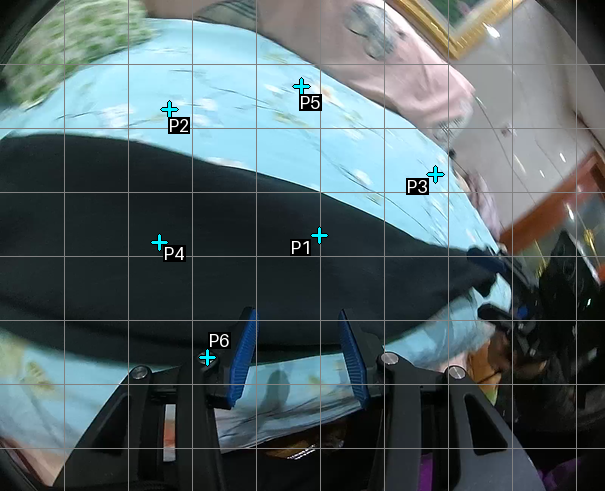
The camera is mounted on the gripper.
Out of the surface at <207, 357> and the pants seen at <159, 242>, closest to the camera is the surface at <207, 357>.
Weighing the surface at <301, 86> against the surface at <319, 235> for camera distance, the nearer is the surface at <319, 235>.
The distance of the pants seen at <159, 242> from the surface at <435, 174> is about 0.708 meters.
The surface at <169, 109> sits 0.213 meters from the camera.
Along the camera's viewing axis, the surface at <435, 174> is 0.576 meters out.
